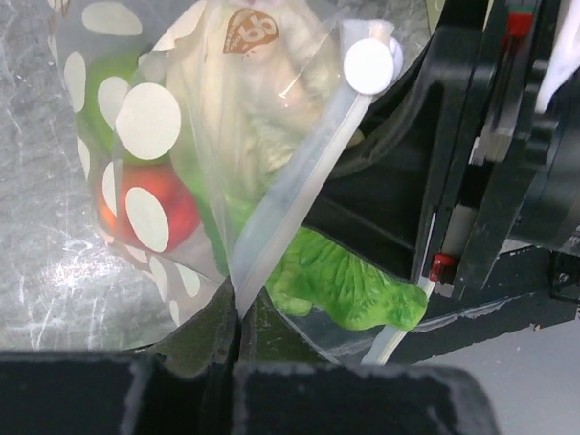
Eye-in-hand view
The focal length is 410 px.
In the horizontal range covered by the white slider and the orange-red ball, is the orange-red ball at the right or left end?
left
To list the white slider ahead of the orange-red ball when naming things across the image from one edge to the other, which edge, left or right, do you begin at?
right
